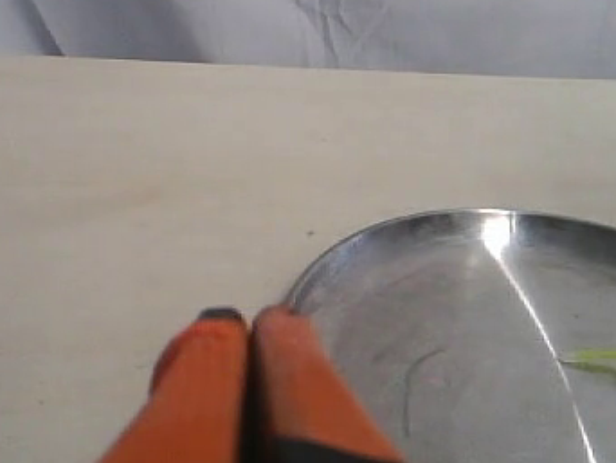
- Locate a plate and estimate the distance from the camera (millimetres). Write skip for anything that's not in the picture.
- (391,238), 475 millimeters
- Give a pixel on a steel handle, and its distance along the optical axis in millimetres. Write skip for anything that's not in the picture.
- skip
